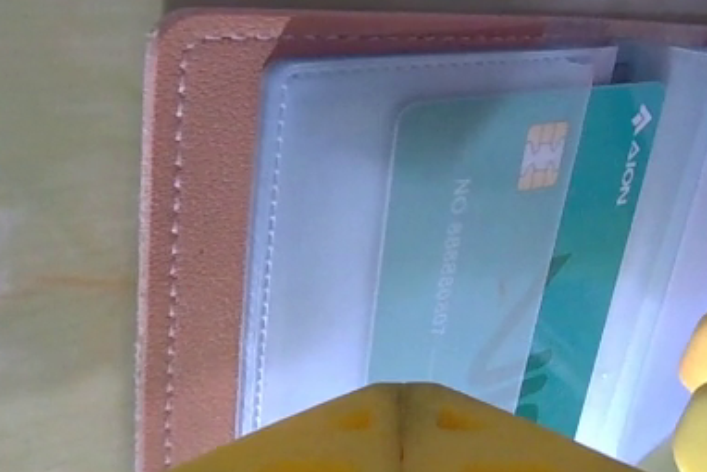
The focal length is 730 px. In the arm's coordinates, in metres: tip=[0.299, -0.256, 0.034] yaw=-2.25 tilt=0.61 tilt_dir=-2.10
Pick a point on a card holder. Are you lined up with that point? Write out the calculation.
Card holder: at (202, 245)
Going straight down, the gripper lands at: (356, 329)
Gap right in the image: about -0.019 m
Gap up in the image: about 0.017 m
Image right, in the arm's axes = (cos(yaw), sin(yaw)) = (cos(-2.25), sin(-2.25)) = (-0.628, -0.778)
Image up, in the arm's axes = (-sin(yaw), cos(yaw)) = (0.778, -0.628)
Move = gap right * image right + gap up * image up = -0.019 * (-0.628, -0.778) + 0.017 * (0.778, -0.628) = (0.025, 0.004) m
Target = tip + move = (0.299, -0.256) + (0.025, 0.004) = (0.324, -0.252) m
Distance to move = sqrt(0.025^2 + 0.004^2) = 0.025 m
Lined up (within 0.02 m)? 0.025 >= 0.02, so no
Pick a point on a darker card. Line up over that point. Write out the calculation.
Darker card: at (596, 261)
Going straight down, the gripper lands at: (356, 329)
Gap right in the image: about 0.048 m
Gap up in the image: about -0.005 m (measured in the arm's xy plane; from this camera angle, the point appears above the landing spot)
Image right, in the arm's axes = (cos(yaw), sin(yaw)) = (cos(-2.25), sin(-2.25)) = (-0.628, -0.778)
Image up, in the arm's axes = (-sin(yaw), cos(yaw)) = (0.778, -0.628)
Move = gap right * image right + gap up * image up = 0.048 * (-0.628, -0.778) + (-0.005) * (0.778, -0.628) = (-0.034, -0.034) m
Target = tip + move = (0.299, -0.256) + (-0.034, -0.034) = (0.265, -0.290) m
Distance to move = sqrt((-0.034)^2 + (-0.034)^2) = 0.048 m
Lined up before moving (within 0.02 m)? 0.048 >= 0.02, so no
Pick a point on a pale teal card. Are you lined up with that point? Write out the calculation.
Pale teal card: at (471, 245)
Going straight down, the gripper lands at: (356, 329)
Gap right in the image: about 0.019 m
Gap up in the image: about 0.008 m
Image right, in the arm's axes = (cos(yaw), sin(yaw)) = (cos(-2.25), sin(-2.25)) = (-0.628, -0.778)
Image up, in the arm's axes = (-sin(yaw), cos(yaw)) = (0.778, -0.628)
Move = gap right * image right + gap up * image up = 0.019 * (-0.628, -0.778) + 0.008 * (0.778, -0.628) = (-0.006, -0.020) m
Target = tip + move = (0.299, -0.256) + (-0.006, -0.020) = (0.293, -0.276) m
Distance to move = sqrt((-0.006)^2 + (-0.020)^2) = 0.021 m
Lined up (within 0.02 m)? 0.021 >= 0.02, so no
